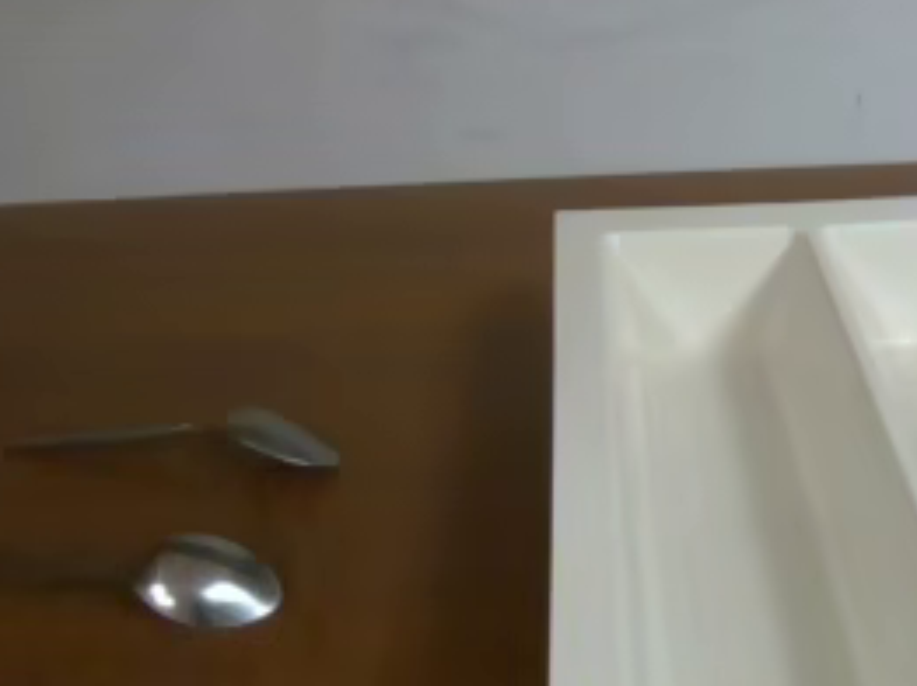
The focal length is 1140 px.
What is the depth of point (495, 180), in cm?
57.7
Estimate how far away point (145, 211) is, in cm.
57.2
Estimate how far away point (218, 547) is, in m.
0.33
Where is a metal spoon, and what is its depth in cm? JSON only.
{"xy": [208, 586], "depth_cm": 32.7}
